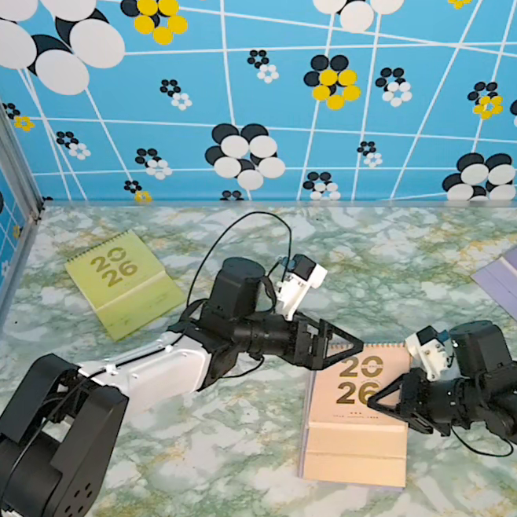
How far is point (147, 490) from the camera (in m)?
0.863
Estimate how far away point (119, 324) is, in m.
1.044
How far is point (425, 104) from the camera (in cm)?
109.4
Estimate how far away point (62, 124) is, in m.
1.117
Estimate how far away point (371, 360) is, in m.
0.897
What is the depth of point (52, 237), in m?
1.176
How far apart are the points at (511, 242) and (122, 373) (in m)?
0.889
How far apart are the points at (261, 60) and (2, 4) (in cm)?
42.7
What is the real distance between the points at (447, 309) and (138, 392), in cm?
68.2
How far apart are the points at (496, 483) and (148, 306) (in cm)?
64.6
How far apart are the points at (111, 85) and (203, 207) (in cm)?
31.0
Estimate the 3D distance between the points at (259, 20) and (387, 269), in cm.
51.0
